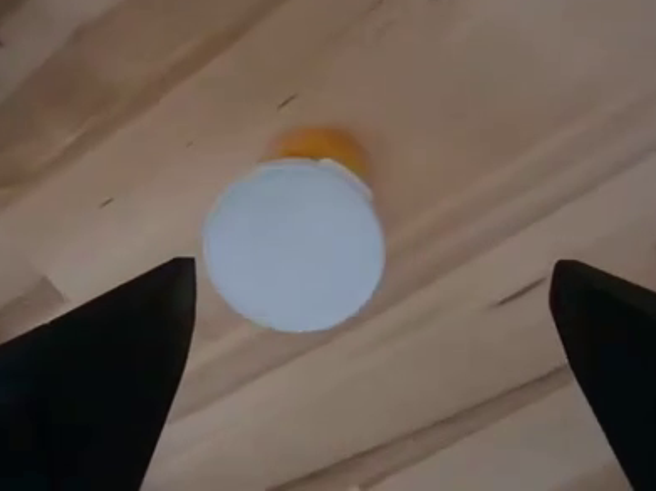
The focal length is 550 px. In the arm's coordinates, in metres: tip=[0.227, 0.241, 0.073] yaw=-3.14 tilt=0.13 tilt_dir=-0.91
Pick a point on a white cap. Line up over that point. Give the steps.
White cap: at (294, 243)
Where the gripper would land: (385, 253)
Offset right in the picture: about -0.021 m
Offset up in the picture: about 0.003 m
Picture right, in the arm's axes = (cos(yaw), sin(yaw)) = (cos(-3.14), sin(-3.14)) = (-1.000, -0.002)
Picture up, in the arm's axes = (-sin(yaw), cos(yaw)) = (0.002, -1.000)
Move = offset right * picture right + offset up * picture up = -0.021 * (-1.000, -0.002) + 0.003 * (0.002, -1.000) = (0.021, -0.003) m
New position = tip + move = (0.227, 0.241) + (0.021, -0.003) = (0.248, 0.238) m
Distance to move = sqrt(0.021^2 + (-0.003)^2) = 0.021 m
Already lined up (within 0.02 m)? 0.021 >= 0.02, so no
